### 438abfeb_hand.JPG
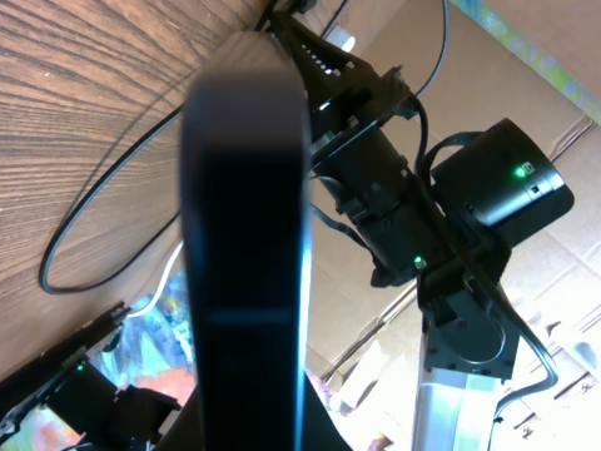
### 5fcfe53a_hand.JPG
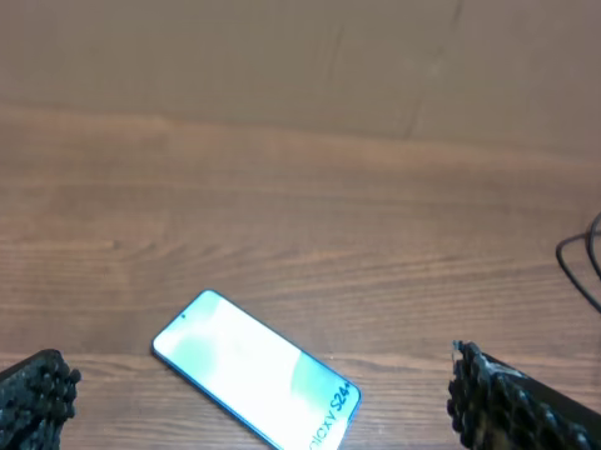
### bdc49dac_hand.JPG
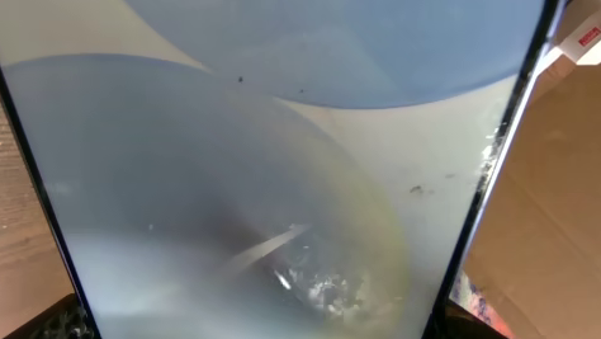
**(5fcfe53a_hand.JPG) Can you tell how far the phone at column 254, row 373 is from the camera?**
Approximately 312 millimetres.

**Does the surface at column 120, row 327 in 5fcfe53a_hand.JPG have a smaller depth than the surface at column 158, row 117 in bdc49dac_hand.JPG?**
No.

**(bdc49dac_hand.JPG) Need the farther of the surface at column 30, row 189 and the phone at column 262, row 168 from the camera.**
The surface at column 30, row 189.

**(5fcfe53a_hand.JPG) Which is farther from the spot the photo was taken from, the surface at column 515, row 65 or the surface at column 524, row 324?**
The surface at column 515, row 65.

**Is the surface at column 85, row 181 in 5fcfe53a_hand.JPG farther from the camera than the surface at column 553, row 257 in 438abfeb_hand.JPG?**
No.

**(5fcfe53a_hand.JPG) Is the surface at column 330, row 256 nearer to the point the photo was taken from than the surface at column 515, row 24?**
Yes.

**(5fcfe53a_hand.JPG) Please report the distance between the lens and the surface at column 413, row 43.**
Approximately 565 millimetres.

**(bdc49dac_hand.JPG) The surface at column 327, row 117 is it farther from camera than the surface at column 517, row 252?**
No.

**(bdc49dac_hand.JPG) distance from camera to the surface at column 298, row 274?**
Approximately 79 millimetres.

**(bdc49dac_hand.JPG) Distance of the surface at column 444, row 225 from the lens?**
Approximately 72 millimetres.

